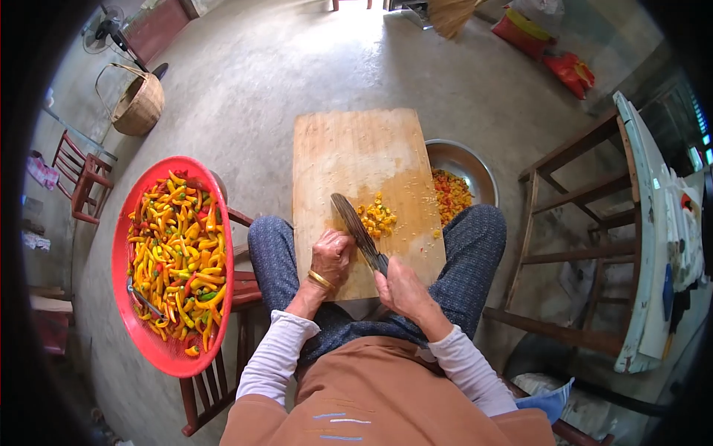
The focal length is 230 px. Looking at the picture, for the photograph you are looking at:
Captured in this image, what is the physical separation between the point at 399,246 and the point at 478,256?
0.161m

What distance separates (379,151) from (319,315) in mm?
380

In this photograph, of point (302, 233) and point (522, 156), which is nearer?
point (302, 233)

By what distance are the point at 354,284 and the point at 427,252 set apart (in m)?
0.165

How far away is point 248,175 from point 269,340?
2.263ft

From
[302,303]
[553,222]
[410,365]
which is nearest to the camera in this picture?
[410,365]

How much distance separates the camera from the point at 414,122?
529 mm

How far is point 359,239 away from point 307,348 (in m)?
0.239

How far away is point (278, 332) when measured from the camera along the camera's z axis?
12.67 inches

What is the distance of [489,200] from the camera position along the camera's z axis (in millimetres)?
753

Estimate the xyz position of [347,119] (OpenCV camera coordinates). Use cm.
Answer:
(-6.2, -26.4, 51.7)

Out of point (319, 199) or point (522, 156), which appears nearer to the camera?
point (319, 199)

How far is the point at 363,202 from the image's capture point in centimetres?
47.3

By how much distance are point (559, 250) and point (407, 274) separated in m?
0.998

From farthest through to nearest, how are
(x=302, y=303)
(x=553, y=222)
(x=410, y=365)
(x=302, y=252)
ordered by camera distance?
1. (x=553, y=222)
2. (x=302, y=252)
3. (x=302, y=303)
4. (x=410, y=365)

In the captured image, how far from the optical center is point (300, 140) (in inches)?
19.61

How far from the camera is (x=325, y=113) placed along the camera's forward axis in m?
0.517

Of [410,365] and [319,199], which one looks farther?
[319,199]

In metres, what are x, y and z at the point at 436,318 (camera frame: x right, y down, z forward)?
(0.094, 0.137, 0.309)

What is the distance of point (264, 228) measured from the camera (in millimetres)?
403

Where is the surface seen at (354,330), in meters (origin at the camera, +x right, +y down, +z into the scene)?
(-0.038, 0.214, 0.438)

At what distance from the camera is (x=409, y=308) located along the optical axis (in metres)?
0.319

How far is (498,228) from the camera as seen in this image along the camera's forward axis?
0.391 meters
